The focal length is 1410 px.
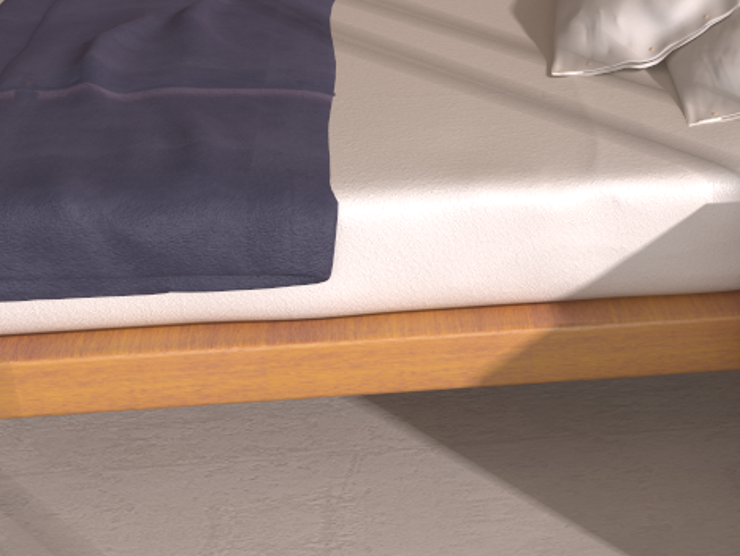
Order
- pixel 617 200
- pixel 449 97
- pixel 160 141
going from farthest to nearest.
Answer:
1. pixel 449 97
2. pixel 160 141
3. pixel 617 200

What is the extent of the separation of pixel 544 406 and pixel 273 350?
0.64 meters

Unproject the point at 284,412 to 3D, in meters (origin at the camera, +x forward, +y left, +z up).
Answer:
(3.00, 0.18, -0.28)

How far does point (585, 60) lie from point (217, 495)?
4.12ft

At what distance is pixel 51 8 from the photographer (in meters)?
3.70

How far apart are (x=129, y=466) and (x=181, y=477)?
12cm

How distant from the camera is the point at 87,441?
2960 millimetres

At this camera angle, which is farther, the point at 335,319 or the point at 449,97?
the point at 449,97

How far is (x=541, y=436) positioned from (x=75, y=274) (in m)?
0.96

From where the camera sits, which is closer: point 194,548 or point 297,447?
point 194,548

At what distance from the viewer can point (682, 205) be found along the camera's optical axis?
259cm

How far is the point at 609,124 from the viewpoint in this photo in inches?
112

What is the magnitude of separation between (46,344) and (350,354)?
1.84 ft

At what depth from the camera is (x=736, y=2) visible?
3010 mm

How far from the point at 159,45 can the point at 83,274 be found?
91 centimetres

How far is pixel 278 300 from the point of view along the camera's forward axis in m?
2.67

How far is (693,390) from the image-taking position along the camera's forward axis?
9.74 ft

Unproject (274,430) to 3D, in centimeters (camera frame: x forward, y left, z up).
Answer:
(295, 19, -31)

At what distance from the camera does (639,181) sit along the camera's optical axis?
2.59 m

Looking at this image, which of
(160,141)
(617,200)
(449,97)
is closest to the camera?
(617,200)

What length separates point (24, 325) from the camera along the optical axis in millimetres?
2696

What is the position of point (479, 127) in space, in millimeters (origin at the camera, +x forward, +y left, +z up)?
(2856, -222, 306)

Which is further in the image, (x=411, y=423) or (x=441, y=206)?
(x=411, y=423)
